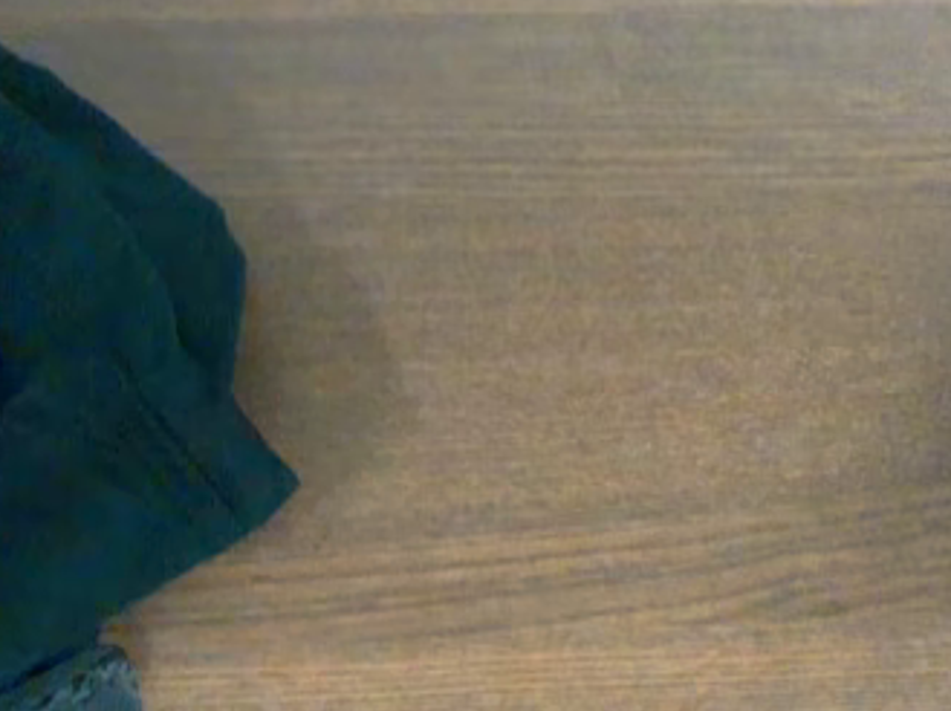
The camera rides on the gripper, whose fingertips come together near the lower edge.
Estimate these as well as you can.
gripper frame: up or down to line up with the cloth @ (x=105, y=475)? down
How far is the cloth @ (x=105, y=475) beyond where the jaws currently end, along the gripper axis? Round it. 6 in
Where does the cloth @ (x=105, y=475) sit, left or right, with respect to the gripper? left
